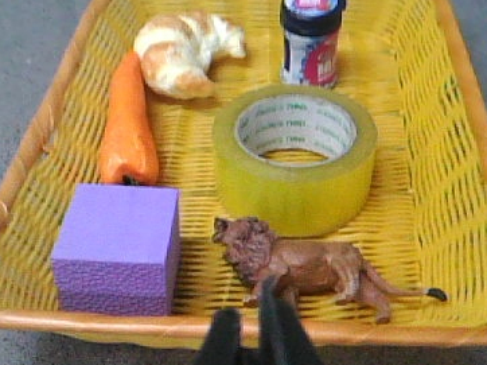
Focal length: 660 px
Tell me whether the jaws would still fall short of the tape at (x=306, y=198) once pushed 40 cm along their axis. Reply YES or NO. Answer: NO
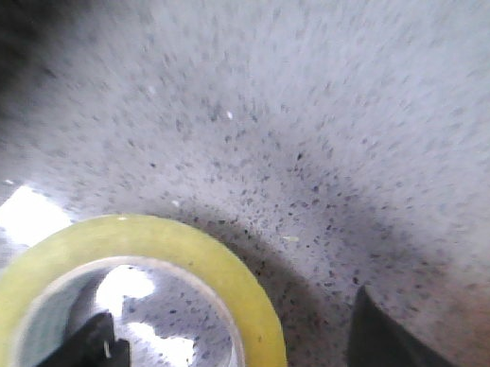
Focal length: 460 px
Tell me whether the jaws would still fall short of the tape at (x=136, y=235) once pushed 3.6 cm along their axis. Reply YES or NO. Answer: YES
